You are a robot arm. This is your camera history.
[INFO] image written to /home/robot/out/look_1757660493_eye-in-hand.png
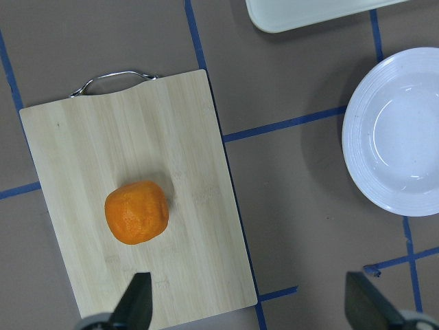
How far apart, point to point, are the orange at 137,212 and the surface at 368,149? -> 30.9 cm
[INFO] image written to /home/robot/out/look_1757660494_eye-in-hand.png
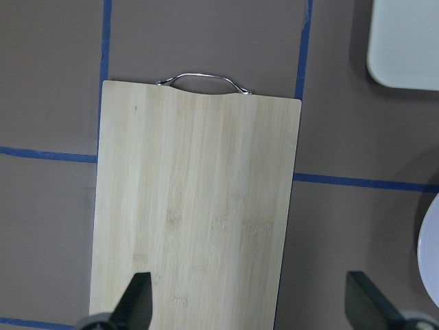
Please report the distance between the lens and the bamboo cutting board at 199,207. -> 40.0 cm
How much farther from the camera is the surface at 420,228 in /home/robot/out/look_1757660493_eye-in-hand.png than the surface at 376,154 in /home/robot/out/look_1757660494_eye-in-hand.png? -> 7.5 cm
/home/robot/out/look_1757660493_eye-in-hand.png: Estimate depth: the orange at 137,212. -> 35.8 cm
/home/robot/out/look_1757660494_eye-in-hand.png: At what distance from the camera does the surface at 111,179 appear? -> 40.0 cm
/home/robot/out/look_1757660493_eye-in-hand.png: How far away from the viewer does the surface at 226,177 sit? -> 43.1 cm
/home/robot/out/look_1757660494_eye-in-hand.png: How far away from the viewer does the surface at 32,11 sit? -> 38.9 cm
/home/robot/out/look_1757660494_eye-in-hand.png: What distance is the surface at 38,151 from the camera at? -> 40.8 cm
